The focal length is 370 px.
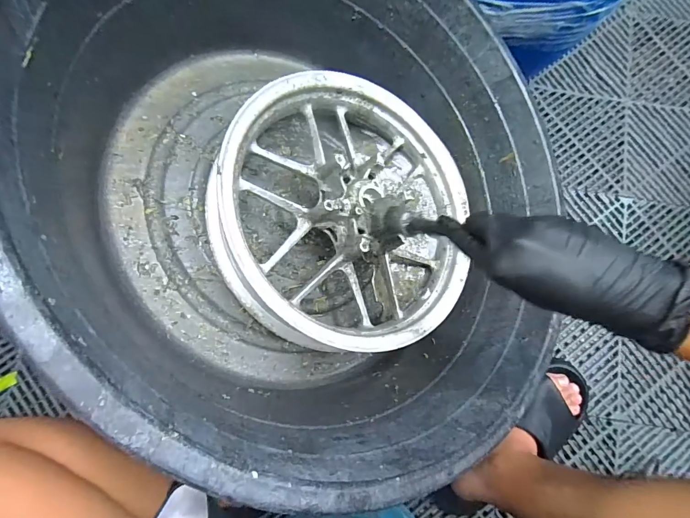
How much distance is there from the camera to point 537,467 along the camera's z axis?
43.9cm

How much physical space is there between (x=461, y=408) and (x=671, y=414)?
0.516 metres

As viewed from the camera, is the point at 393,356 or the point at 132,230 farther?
the point at 393,356

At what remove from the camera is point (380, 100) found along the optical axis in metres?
0.566

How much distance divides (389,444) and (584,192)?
0.620 m

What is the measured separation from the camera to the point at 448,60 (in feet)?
1.821

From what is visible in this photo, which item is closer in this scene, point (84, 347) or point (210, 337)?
point (84, 347)

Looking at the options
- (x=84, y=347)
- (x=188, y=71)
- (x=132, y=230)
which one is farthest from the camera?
(x=188, y=71)

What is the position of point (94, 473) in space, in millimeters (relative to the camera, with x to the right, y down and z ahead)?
(-178, 152, 261)

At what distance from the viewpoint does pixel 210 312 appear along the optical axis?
452 mm

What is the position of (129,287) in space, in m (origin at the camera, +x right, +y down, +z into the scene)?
(-0.240, 0.032, 0.409)

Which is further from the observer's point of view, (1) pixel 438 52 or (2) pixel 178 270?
(1) pixel 438 52

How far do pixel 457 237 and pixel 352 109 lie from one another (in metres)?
0.321

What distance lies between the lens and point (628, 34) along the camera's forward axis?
75.1cm

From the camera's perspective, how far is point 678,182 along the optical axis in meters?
0.713

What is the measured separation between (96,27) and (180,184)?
17.5cm

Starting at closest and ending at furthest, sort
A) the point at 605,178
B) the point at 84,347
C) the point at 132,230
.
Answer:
the point at 84,347 → the point at 132,230 → the point at 605,178

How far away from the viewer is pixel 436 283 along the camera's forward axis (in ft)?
1.843

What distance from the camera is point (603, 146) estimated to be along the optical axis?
0.723m

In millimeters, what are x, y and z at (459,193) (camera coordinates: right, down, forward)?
(185, -106, 595)

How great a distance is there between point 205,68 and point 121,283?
0.323 meters

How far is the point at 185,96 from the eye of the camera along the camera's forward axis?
48.9cm

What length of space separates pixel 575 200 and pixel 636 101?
253 millimetres
